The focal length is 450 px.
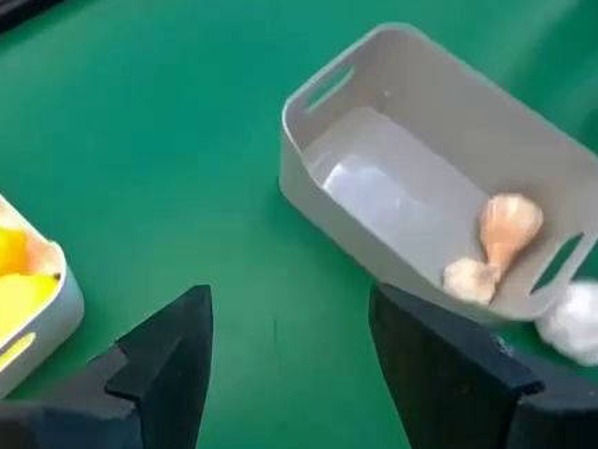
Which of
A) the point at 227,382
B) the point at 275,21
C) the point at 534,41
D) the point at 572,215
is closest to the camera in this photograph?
the point at 227,382

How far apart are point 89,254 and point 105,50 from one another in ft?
0.630

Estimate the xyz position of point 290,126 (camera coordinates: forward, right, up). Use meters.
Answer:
(0.316, -0.007, 0.068)

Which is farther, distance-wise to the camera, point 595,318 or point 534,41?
point 534,41

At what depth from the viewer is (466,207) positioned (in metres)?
0.382

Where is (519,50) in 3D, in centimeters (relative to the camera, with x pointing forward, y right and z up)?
(47.3, 21.5, 17.1)

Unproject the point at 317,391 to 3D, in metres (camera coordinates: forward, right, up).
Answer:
(0.301, 0.011, -0.111)

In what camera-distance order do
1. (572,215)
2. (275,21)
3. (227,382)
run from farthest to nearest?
(275,21) > (572,215) > (227,382)

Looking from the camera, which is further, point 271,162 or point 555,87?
point 555,87

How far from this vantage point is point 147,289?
30.6 cm

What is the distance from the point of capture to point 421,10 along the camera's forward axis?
473mm

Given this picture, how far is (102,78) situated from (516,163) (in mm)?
339

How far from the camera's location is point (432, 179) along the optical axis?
38.8 centimetres

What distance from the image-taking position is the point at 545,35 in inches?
19.26

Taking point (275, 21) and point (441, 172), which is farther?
point (275, 21)

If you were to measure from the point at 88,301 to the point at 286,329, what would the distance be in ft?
0.453

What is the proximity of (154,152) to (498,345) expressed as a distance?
0.321m

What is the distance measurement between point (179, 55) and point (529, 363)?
0.394 m

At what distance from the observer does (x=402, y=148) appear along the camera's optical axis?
0.395 m

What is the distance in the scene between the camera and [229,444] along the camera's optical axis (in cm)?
27.7

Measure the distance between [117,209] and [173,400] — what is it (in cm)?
28.2

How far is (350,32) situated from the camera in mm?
443

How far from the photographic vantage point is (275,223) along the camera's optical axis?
1.135ft
